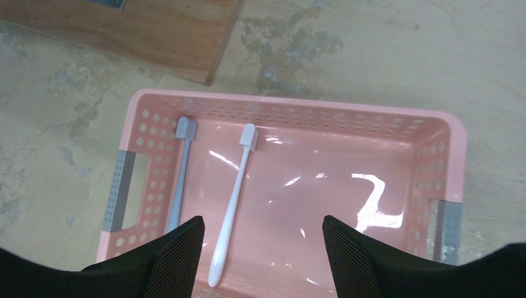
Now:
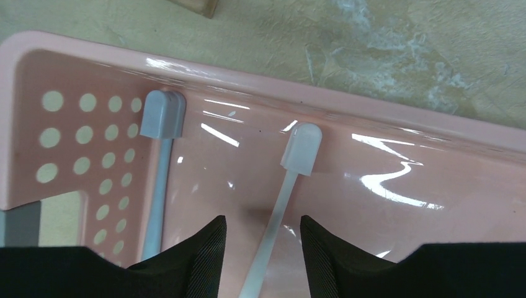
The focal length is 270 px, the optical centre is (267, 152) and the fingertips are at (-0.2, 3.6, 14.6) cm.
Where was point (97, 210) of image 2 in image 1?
[153, 169]
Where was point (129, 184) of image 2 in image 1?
[168, 163]
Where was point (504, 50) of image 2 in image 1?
[338, 85]
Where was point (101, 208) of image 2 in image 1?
[155, 169]
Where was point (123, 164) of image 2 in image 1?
[166, 151]
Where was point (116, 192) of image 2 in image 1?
[162, 164]
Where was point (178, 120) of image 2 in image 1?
[193, 132]
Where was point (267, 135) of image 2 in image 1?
[234, 136]
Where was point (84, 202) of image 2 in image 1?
[149, 161]
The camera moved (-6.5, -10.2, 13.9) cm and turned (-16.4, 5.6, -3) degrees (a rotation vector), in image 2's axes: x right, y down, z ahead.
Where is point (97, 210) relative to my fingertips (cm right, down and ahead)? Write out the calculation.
Match in image 1: (153, 169)
Lens distortion: small
With the camera's turn undone = (153, 169) rotated by (16.4, -5.6, 3) degrees = (118, 82)
Disparity in y = 82 - 210 = -128 px
Pixels from centre = 82 - 152 = -70 px
Depth = (focal length × move down - pixels from centre × move ahead) / disparity = (270 × (-10.2) - (-70) × 13.9) / (-128) = (-2754 - (-973)) / (-128) = -1781 / (-128) = 13.9 cm
Right of the camera = (x - centre x) × depth / focal length = (97 - 267) × 13.9 / 270 = -8.8 cm
Down from the camera = (y - centre y) × depth / focal length = (210 - 152) × 13.9 / 270 = 3.0 cm
Offset = (right, down, depth) - fingertips = (-8.8, 3.0, 13.9) - (-0.2, 3.6, 14.6) = (-8.6, -0.6, -0.7) cm
Is that point where the fingertips would close? no
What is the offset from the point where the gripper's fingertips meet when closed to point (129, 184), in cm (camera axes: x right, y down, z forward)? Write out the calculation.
Match in image 1: (168, 163)
Lens distortion: small
With the camera's turn undone = (168, 163) rotated by (16.4, -5.6, 3) degrees = (134, 77)
Disparity in y = 77 - 184 = -107 px
Pixels from centre = 77 - 152 = -75 px
Depth = (focal length × move down - pixels from centre × move ahead) / disparity = (270 × (-10.2) - (-75) × 13.9) / (-107) = (-2754 - (-1042.5)) / (-107) = -1711.5 / (-107) = 16.0 cm
Right of the camera = (x - centre x) × depth / focal length = (129 - 267) × 16.0 / 270 = -8.2 cm
Down from the camera = (y - centre y) × depth / focal length = (184 - 152) × 16.0 / 270 = 1.9 cm
Offset = (right, down, depth) - fingertips = (-8.2, 1.9, 16.0) - (-0.2, 3.6, 14.6) = (-8.0, -1.7, 1.4) cm
Is that point where the fingertips would close? no
